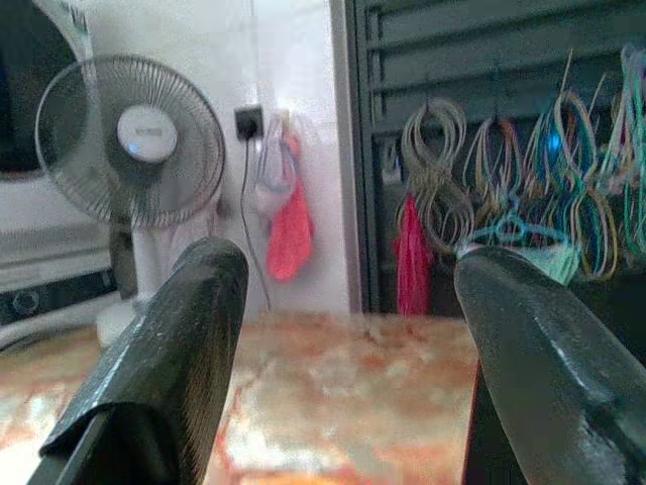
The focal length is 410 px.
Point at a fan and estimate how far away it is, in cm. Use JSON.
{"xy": [128, 141], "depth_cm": 75.3}
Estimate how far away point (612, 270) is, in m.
0.878
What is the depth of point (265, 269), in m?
1.122
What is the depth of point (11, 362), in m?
0.747
